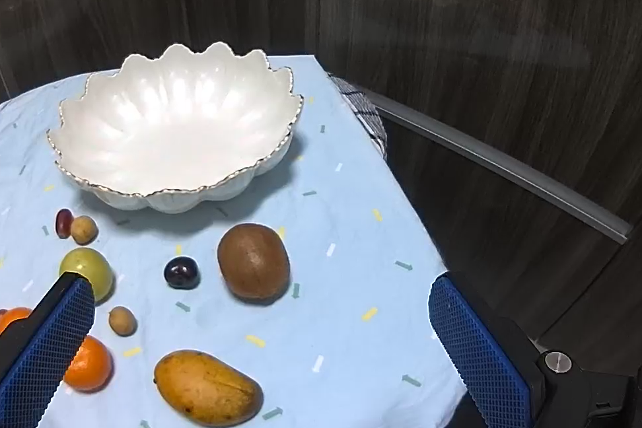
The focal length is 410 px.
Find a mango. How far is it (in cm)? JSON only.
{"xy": [207, 388], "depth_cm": 23.2}
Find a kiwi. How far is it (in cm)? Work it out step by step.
Location: (253, 263)
Opposite edges: (220, 272), (288, 256)
Apparent size = √((288 - 220)² + (272 - 256)²) = 70 px
Actual size ≈ 5.4 cm
Depth = focal length × actual size / apparent size = 410 × 5.4 / 70 = 31.6 cm
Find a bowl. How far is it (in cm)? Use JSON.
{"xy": [176, 131], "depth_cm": 49.8}
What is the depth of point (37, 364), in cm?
7.1
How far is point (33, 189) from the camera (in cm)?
42.7
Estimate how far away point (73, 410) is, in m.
0.238
